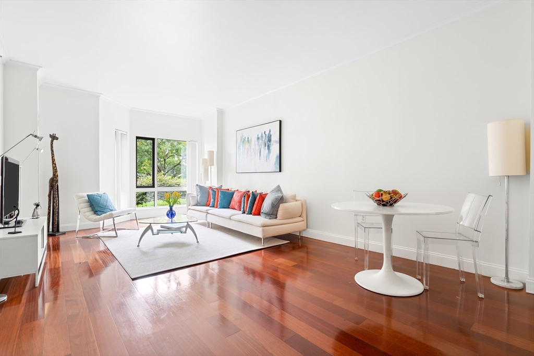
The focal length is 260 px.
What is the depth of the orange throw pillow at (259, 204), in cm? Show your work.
Opposite edges: (263, 193), (255, 215)
Real span: about 41.2 cm
Span in pixels = sqrt((263 - 255)^2 + (215 - 193)^2) = 23 px
Distance from the camera = focal length * real span / span in pixels = 260 * 41.2 / 23 = 465.7 cm
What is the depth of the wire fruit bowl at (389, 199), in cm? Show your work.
Opposite edges: (366, 195), (406, 195)
Real span: about 36.2 cm
Span in pixels = 406 - 366 = 40 px
Distance from the camera = focal length * real span / span in pixels = 260 * 36.2 / 40 = 235.3 cm
